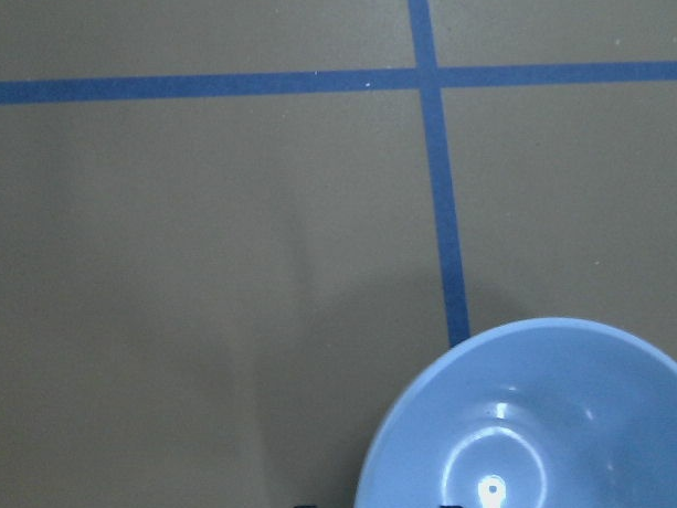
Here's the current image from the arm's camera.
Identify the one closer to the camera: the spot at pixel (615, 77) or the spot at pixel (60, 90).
spot at pixel (60, 90)
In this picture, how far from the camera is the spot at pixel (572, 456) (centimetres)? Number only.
22.0
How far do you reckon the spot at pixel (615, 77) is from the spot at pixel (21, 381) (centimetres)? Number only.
32.0
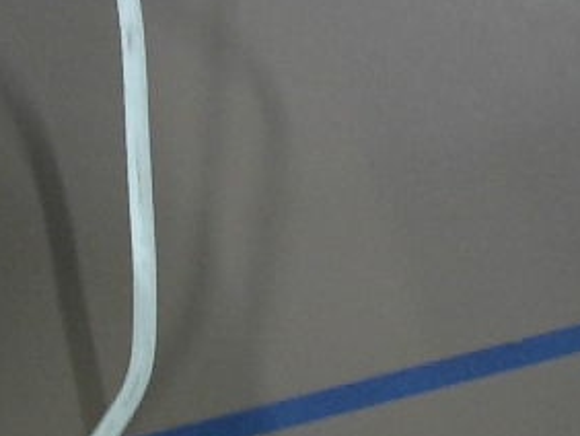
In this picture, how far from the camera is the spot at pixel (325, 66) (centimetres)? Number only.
36.7
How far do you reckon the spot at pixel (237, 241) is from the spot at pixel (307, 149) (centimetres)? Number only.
4.4
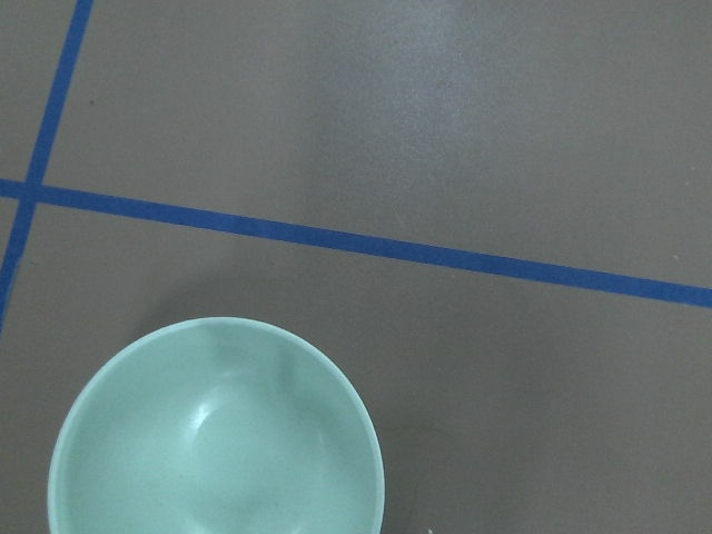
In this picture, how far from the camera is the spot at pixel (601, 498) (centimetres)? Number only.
25.7
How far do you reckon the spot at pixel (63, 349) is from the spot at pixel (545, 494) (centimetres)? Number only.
26.0
